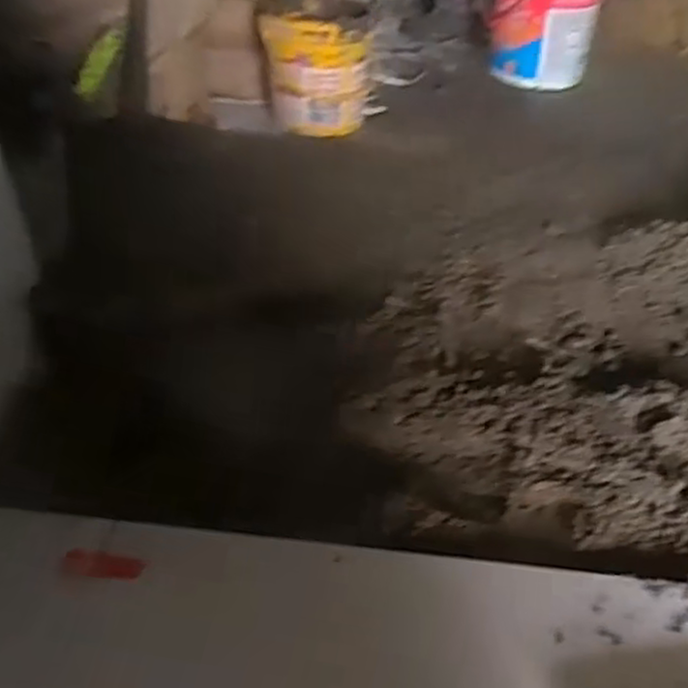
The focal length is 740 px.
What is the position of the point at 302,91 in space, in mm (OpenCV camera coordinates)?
(-82, -538, 1643)

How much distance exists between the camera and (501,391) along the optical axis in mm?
945

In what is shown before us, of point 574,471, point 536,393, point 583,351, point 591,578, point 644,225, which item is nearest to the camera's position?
point 591,578

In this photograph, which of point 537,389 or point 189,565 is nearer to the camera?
point 189,565

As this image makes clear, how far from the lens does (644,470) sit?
821 millimetres

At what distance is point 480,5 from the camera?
89.33 inches

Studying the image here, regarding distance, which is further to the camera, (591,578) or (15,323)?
(15,323)

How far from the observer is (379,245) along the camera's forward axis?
128.8 cm

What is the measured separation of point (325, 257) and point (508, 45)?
1091mm

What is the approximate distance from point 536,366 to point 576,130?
3.106 ft

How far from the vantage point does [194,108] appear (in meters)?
1.729

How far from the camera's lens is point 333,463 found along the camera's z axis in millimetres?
903

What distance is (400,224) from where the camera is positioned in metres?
1.315

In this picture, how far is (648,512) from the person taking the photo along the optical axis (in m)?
0.791

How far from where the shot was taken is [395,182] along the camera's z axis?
1.352 m

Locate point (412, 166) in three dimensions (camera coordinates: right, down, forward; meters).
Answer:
(0.130, -0.323, 1.373)

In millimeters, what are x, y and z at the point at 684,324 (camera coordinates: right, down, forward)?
(551, -32, 1144)

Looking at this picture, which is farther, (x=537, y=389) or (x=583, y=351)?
(x=583, y=351)

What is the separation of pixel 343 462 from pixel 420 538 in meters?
0.159

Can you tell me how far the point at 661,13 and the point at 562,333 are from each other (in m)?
1.637

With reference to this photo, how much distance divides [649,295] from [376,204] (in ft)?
1.628

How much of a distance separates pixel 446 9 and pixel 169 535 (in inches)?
79.47

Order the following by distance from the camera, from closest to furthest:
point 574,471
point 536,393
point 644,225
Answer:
point 574,471 → point 536,393 → point 644,225
